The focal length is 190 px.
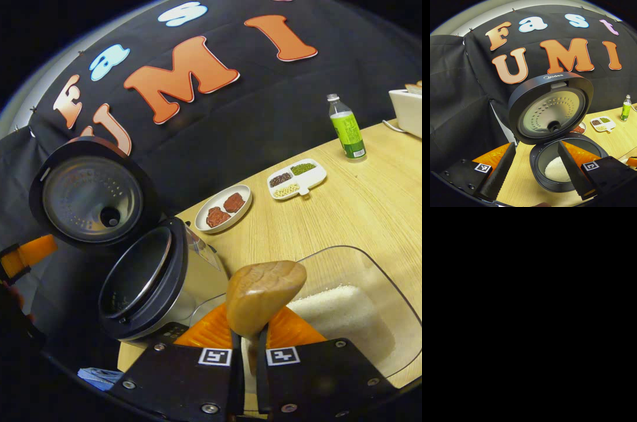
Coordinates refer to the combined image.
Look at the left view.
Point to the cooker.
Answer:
(143, 287)

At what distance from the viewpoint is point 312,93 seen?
0.440 metres

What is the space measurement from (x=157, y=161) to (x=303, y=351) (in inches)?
30.37

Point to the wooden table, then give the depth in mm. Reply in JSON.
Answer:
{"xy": [386, 199], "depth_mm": 233}

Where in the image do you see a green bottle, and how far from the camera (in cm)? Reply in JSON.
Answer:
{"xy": [348, 129], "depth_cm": 30.7}

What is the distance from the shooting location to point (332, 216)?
305 mm

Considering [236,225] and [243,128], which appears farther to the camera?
[243,128]

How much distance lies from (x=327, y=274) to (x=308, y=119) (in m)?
0.572

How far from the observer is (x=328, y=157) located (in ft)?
1.528

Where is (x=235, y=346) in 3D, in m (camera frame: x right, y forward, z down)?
(0.008, 0.074, 0.081)

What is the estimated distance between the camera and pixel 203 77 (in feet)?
1.555

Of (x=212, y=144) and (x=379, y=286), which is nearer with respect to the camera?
(x=379, y=286)

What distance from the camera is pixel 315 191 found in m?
0.396

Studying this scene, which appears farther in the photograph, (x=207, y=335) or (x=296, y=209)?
(x=296, y=209)

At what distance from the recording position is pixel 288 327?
86 mm

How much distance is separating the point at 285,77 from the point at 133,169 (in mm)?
558

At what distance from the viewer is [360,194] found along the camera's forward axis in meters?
0.291

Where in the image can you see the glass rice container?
(386, 293)

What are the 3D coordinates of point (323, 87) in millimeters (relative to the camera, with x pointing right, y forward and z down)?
(346, 412, -483)

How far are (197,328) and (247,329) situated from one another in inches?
1.18

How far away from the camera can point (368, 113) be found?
41.2cm
